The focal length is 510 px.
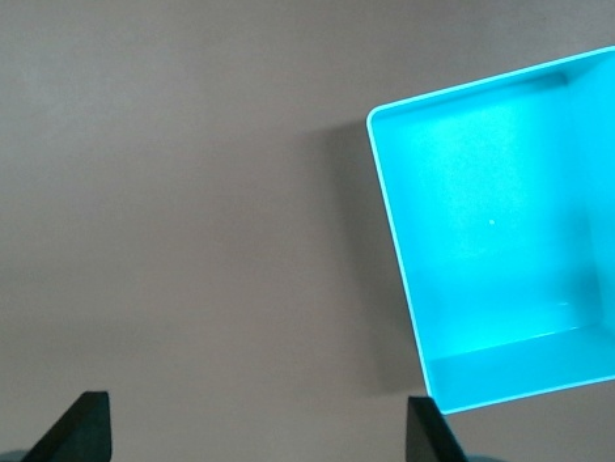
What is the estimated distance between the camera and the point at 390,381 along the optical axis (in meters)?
0.625

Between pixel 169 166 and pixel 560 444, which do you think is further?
pixel 560 444

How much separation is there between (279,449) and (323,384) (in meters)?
0.107

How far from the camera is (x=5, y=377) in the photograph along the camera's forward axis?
0.642 metres

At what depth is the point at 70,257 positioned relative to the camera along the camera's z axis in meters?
0.610

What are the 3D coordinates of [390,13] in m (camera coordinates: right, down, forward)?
(0.090, -0.237, 0.548)

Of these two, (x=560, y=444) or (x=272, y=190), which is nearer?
(x=272, y=190)

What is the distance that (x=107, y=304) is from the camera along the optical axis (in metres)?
0.619

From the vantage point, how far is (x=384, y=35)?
553mm

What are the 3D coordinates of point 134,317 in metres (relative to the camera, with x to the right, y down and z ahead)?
(-0.214, 0.106, 0.621)

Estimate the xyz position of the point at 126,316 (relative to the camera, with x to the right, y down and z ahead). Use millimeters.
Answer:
(-224, 105, 621)

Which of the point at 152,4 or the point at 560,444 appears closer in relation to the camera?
the point at 152,4

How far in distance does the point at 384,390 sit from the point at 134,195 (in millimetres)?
384

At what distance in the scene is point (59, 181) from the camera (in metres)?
0.594

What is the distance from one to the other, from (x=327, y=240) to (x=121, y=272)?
25.4 cm

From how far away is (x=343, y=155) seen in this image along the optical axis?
1.896ft

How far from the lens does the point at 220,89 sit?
568 millimetres

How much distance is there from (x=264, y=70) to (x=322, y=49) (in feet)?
0.223

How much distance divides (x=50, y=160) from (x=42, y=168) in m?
0.014

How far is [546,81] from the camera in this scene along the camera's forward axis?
1.823ft

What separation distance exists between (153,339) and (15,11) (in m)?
0.416
